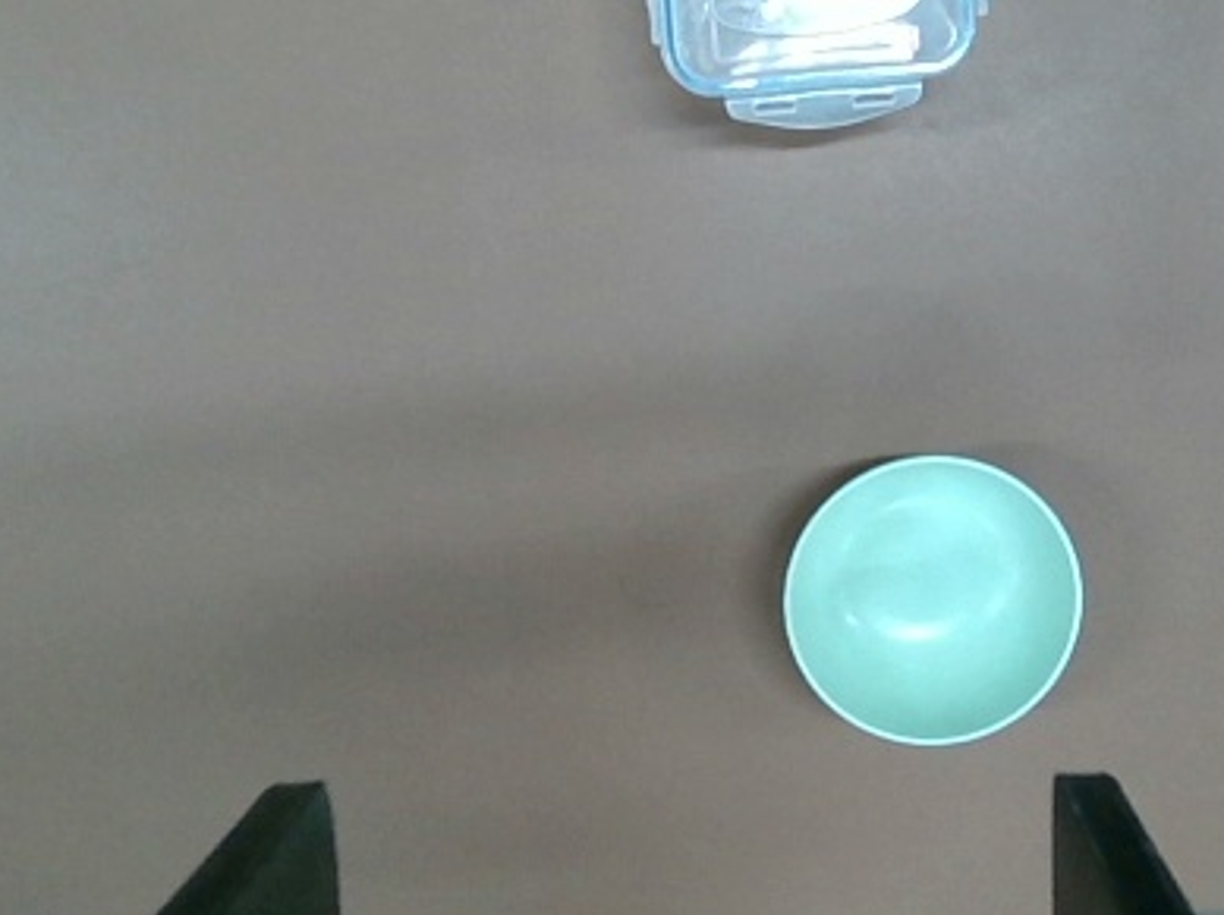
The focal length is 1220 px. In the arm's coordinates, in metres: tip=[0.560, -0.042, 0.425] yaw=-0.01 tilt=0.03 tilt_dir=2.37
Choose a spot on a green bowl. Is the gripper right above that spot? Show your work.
Green bowl: pixel (932, 595)
Where the gripper would land: (766, 398)
Error right in the picture ≈ 0.080 m
Error up in the picture ≈ -0.097 m
Picture right, in the arm's axes = (cos(yaw), sin(yaw)) = (cos(-0.01), sin(-0.01)) = (1.000, -0.010)
Picture up, in the arm's axes = (-sin(yaw), cos(yaw)) = (0.010, 1.000)
Move = error right × picture right + error up × picture up = 0.080 × (1.000, -0.010) + (-0.097) × (0.010, 1.000) = (0.079, -0.098) m
Goal = tip + move = (0.560, -0.042) + (0.079, -0.098) = (0.639, -0.140) m
Length of the move = √(0.079² + (-0.098)²) = 0.126 m
Lined up (within 0.02 m)? 0.126 ≥ 0.02, so no
